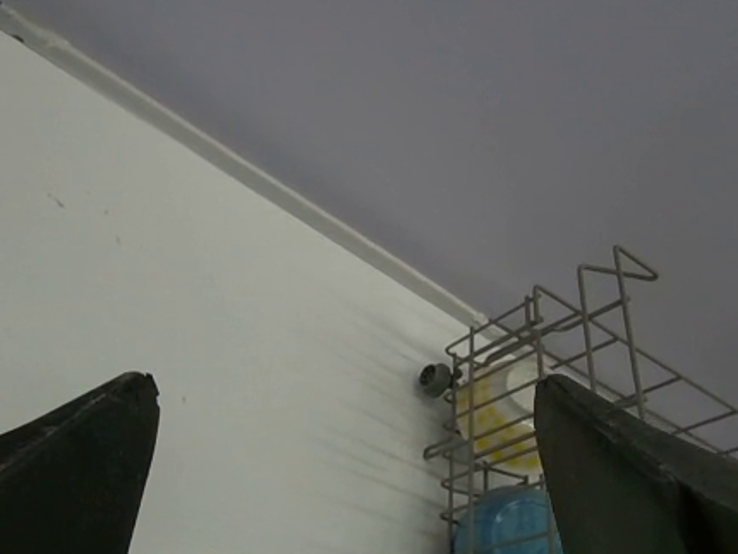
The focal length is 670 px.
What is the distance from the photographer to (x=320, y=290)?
0.67 m

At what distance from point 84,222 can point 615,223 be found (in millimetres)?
501

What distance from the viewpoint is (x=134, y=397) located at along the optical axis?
0.14 metres

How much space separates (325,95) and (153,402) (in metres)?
0.52

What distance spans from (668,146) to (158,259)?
46.4 centimetres

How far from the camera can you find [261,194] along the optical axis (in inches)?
26.85

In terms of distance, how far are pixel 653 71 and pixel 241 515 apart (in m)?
0.49

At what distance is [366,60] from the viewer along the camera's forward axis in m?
0.60

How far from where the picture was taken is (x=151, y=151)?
0.62 m

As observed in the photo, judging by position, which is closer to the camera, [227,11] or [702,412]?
[227,11]

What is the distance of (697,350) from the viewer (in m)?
0.81

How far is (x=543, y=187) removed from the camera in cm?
66.9

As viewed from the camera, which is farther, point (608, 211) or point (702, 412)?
point (702, 412)

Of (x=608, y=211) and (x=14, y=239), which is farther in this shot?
(x=608, y=211)

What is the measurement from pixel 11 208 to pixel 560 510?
0.50m

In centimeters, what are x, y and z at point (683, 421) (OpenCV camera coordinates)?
(43.4, 19.9, 91.0)

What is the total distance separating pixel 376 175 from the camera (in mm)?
688

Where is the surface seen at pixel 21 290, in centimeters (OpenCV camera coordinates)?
(-25.0, 1.0, 48.3)

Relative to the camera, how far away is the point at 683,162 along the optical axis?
0.62m

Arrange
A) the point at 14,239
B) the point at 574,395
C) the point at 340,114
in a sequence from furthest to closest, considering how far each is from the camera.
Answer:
the point at 340,114
the point at 14,239
the point at 574,395

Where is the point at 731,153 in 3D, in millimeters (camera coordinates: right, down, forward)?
(329, -112, 609)

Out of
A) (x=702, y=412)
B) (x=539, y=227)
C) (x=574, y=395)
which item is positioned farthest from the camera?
(x=702, y=412)

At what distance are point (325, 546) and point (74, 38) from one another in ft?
1.66
